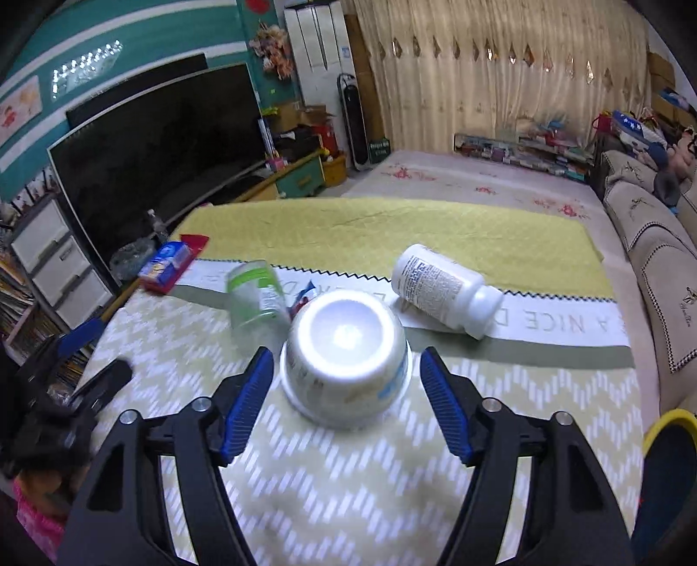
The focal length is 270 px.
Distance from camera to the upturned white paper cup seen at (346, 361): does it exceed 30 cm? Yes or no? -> No.
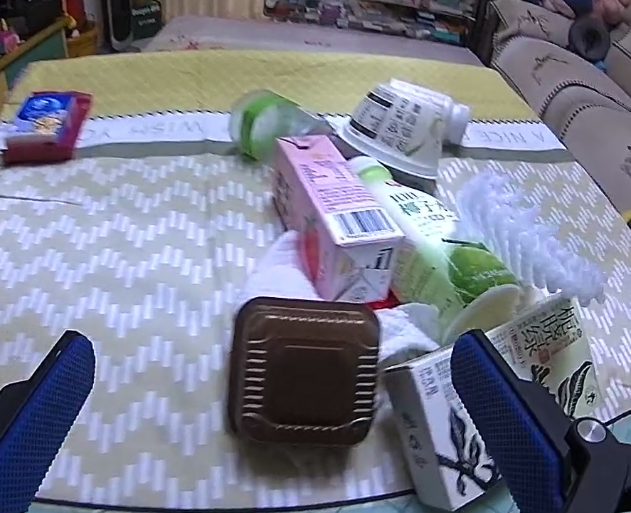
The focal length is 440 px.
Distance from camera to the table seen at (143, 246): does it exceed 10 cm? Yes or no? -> Yes.
